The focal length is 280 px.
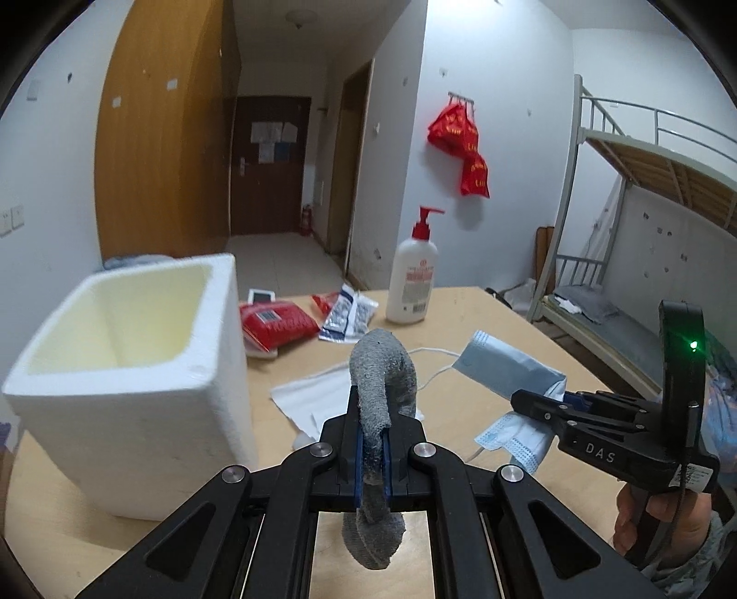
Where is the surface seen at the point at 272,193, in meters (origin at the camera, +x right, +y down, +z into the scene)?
(-1.363, -1.777, 3.510)

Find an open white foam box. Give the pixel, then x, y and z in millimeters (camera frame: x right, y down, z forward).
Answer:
(129, 360), at (-260, 42, 223)

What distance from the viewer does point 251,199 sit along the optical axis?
3.433m

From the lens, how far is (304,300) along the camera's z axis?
52.3 cm

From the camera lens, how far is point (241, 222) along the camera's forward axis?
139.10 inches

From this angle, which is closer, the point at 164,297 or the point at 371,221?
the point at 164,297

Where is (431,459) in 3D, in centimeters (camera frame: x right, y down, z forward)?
(1.6, 3.7, 6.8)

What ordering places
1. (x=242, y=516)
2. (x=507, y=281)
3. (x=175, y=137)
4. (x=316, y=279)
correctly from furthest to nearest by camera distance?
(x=316, y=279), (x=507, y=281), (x=175, y=137), (x=242, y=516)

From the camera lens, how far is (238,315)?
10.06 inches

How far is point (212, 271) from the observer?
210mm

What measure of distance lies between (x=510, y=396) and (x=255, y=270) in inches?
106.81

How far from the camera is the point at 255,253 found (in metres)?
3.006

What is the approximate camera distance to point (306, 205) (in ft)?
12.312

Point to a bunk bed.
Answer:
[662,170]

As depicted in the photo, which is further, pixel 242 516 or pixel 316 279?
pixel 316 279

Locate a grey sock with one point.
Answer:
[380,383]

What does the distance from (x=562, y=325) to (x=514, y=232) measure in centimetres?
99.1

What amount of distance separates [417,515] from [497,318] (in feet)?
1.490

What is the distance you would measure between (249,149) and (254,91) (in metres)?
0.891

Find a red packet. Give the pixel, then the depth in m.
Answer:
[277,322], 0.356 m

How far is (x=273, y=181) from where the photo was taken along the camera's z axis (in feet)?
11.244
